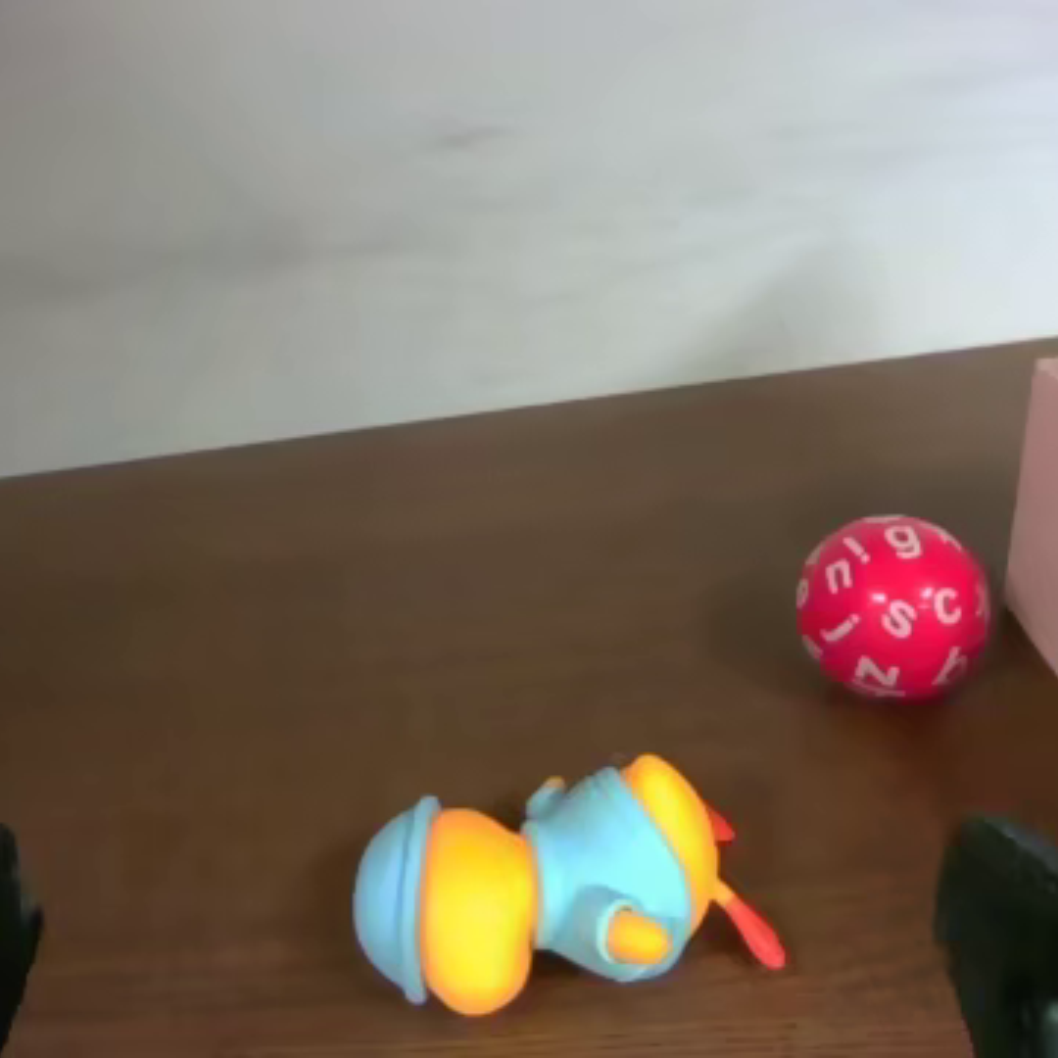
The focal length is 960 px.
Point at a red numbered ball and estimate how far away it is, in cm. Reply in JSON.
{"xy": [891, 586], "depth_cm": 31.9}
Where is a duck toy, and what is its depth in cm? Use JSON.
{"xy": [592, 886], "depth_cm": 24.8}
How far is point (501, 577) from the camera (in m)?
0.46
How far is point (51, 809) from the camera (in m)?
0.36
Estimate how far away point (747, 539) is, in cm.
45.0
